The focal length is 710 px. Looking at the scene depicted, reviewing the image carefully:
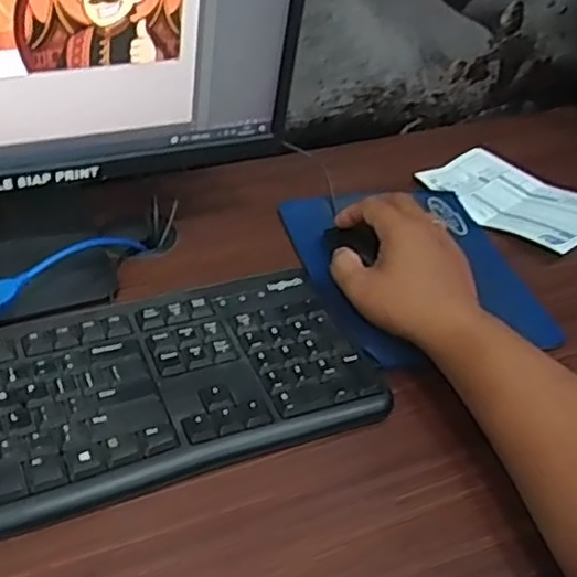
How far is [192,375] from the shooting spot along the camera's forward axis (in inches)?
18.67

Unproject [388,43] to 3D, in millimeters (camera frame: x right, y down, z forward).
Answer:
(98, -246, 748)

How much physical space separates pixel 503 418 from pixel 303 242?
24.0cm

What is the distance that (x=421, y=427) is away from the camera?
1.636 feet

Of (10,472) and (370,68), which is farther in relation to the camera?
(370,68)

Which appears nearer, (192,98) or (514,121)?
(192,98)

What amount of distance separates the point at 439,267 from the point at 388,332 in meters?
0.058

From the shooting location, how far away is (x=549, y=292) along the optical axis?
0.667 meters

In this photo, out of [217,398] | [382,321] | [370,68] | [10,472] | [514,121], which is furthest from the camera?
[514,121]

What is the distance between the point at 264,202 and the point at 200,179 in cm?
6.6

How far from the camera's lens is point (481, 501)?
45.7 centimetres

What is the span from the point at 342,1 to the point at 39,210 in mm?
345

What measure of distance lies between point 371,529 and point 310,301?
180 mm

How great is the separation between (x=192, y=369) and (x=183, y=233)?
0.238 m

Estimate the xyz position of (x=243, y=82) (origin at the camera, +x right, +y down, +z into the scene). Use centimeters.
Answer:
(-3.6, -15.7, 54.9)

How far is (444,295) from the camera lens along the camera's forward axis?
0.512 m

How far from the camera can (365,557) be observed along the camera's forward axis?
0.417 metres

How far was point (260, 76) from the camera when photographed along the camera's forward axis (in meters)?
0.555

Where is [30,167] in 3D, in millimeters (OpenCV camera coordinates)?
(-190, -89, 503)

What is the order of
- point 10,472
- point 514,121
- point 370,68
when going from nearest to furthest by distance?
point 10,472 → point 370,68 → point 514,121

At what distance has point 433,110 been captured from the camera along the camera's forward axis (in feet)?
2.757

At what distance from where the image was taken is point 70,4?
1.471 feet
